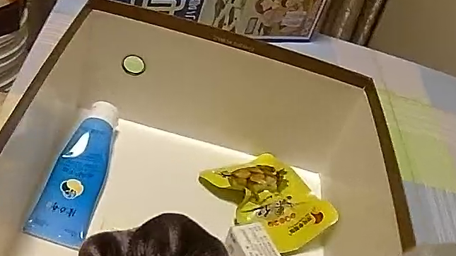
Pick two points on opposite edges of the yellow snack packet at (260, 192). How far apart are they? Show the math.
Physical span ≈ 9.7 cm
Edges: (231, 165), (313, 241)
Apparent span = √((313 − 231)² + (241 − 165)²) = 112 px
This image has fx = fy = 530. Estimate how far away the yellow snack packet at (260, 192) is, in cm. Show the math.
Distance from the camera = focal length × physical span / apparent span = 530 × 9.7 / 112 = 45.9 cm
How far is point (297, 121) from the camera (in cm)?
44.9
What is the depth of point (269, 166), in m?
0.459
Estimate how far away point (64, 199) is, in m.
0.393
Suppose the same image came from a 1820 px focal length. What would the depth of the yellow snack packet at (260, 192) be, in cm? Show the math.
Distance from the camera = focal length × physical span / apparent span = 1820 × 9.7 / 112 = 157.6 cm
